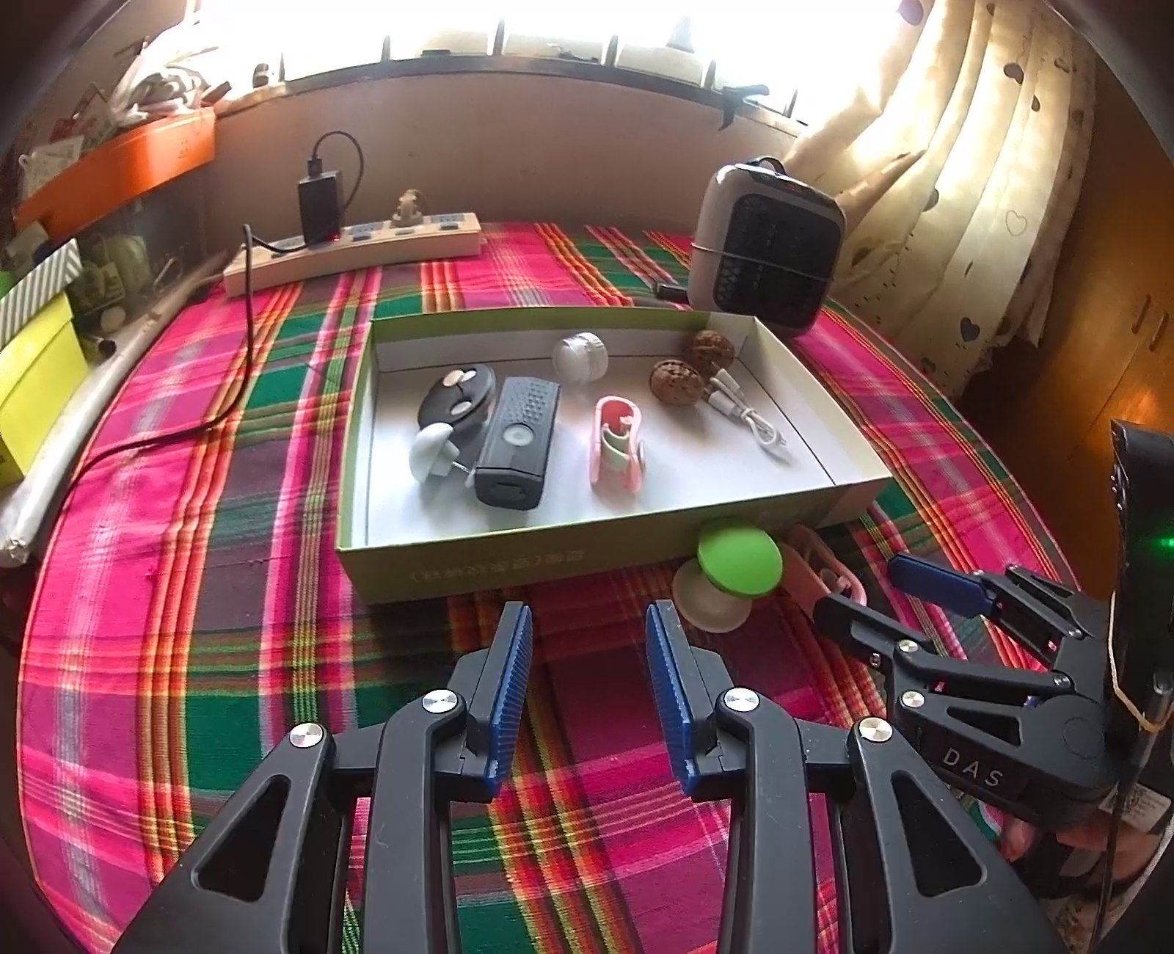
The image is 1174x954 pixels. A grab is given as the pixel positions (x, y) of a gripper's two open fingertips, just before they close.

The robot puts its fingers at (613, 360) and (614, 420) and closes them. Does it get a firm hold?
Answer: No

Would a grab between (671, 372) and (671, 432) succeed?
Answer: Yes

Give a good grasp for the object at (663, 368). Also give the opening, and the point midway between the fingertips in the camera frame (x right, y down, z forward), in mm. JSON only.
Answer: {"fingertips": [[638, 380], [711, 409]], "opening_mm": 44, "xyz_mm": [49, -58, 244]}

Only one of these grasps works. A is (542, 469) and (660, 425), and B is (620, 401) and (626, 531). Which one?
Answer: B

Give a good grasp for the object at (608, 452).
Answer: [[587, 409], [638, 518]]

